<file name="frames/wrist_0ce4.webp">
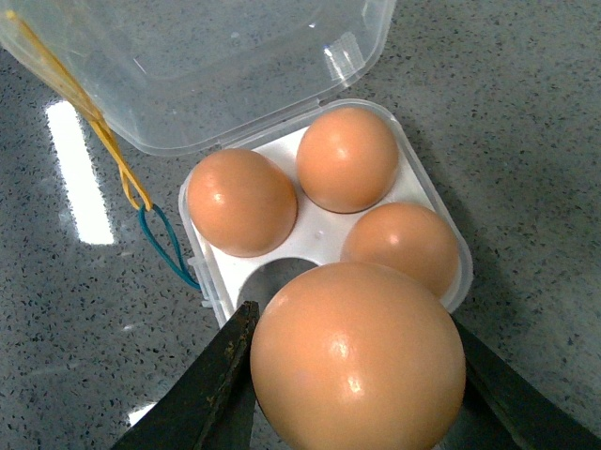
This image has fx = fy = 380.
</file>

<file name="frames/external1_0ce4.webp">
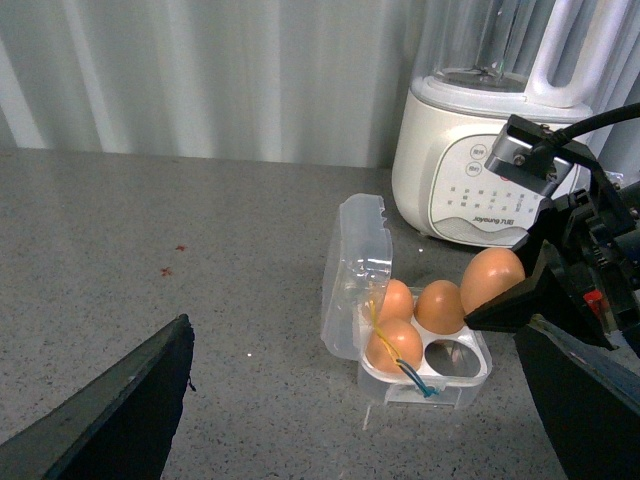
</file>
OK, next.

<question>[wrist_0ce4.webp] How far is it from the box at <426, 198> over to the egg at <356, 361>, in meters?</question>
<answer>0.106</answer>
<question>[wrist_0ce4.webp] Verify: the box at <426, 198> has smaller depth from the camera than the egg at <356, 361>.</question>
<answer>no</answer>
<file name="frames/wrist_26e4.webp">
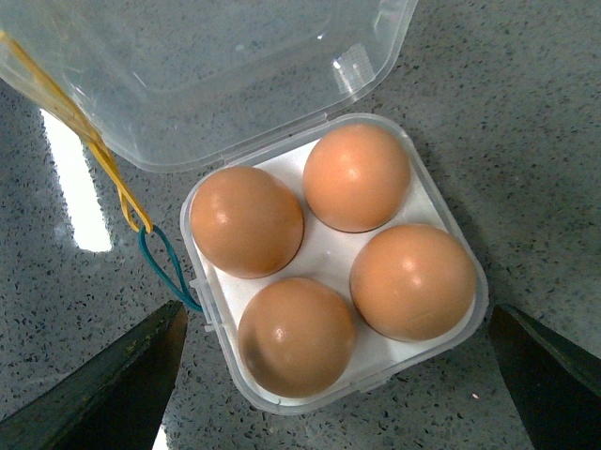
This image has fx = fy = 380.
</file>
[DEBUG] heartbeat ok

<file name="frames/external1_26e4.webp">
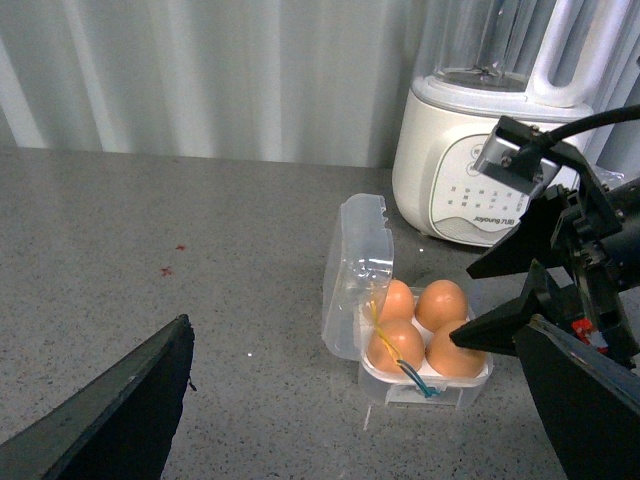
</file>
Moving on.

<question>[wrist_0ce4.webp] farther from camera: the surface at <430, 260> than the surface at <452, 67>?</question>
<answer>no</answer>
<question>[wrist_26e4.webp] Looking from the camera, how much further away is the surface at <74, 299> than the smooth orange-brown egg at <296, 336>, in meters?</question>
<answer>0.070</answer>
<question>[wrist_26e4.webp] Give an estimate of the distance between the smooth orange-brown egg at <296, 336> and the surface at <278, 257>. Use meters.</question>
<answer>0.031</answer>
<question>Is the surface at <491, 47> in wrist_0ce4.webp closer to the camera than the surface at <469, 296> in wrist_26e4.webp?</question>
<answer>no</answer>
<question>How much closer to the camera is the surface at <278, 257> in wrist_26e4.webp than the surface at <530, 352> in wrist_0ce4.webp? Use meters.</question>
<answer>0.026</answer>
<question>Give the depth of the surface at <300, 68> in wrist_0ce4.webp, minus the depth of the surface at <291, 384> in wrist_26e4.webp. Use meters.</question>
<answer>0.101</answer>
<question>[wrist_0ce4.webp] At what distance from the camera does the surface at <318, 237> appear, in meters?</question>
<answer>0.154</answer>
